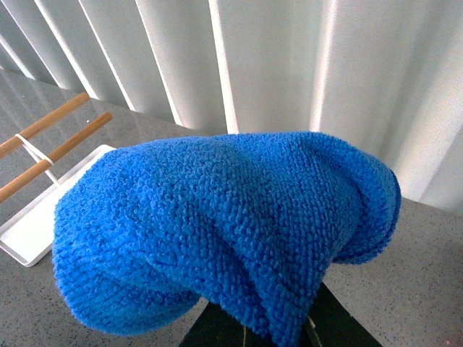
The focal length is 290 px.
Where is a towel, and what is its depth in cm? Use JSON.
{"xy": [236, 220], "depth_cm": 6.7}
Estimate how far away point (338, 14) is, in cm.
30.5
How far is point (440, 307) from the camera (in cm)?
32.1
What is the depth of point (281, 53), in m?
0.410
